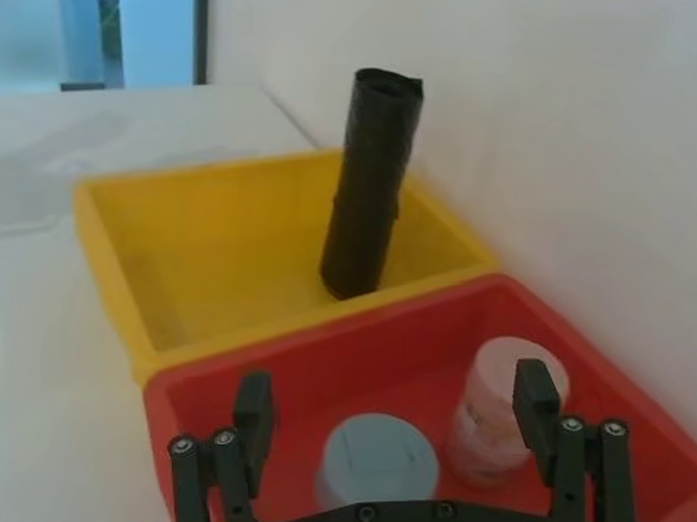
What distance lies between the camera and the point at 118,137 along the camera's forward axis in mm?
574

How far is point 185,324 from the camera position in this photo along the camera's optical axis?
397mm

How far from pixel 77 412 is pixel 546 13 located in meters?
0.363

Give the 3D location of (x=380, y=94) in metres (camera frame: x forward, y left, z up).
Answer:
(0.352, -0.020, 0.102)

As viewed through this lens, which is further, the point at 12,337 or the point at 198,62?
the point at 198,62

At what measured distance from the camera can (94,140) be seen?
22.15 inches

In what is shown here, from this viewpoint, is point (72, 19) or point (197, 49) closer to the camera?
point (197, 49)

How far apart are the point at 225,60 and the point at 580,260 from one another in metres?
0.646

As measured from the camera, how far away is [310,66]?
24.41 inches

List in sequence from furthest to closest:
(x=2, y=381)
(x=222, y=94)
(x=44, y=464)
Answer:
1. (x=222, y=94)
2. (x=2, y=381)
3. (x=44, y=464)

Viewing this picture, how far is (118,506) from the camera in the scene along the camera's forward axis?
29.6 centimetres

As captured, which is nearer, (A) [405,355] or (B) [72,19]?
(A) [405,355]

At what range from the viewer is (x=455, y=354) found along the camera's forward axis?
0.389m

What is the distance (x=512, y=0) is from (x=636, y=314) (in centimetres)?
21.1

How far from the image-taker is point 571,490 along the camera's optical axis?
0.132 m

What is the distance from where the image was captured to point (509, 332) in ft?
1.225

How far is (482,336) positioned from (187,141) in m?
0.365

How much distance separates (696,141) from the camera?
0.280 m

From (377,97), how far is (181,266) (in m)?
0.202

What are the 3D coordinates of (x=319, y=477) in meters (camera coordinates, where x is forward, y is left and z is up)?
(0.255, 0.013, -0.096)

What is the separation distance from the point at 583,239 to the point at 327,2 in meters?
0.361

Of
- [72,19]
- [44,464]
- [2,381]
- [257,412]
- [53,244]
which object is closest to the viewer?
[257,412]

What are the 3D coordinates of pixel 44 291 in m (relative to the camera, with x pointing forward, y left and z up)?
(0.402, 0.207, -0.021)
